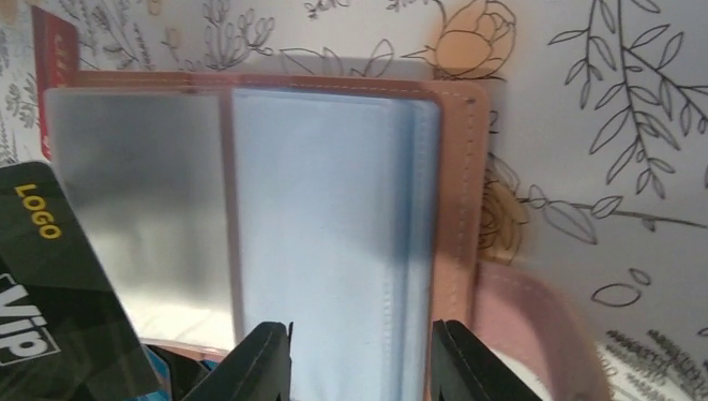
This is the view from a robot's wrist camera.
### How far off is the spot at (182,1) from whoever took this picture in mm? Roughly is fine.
157 millimeters

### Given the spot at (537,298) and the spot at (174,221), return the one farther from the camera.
the spot at (174,221)

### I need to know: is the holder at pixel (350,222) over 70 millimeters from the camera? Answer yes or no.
yes

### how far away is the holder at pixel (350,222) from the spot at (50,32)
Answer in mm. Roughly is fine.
209 millimeters

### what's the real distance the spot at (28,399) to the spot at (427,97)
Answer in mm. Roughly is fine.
141 millimeters

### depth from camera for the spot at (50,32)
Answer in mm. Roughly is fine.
229 millimeters

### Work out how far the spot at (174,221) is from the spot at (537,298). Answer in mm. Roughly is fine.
115 millimeters

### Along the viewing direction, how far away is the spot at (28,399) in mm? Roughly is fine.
134 millimeters

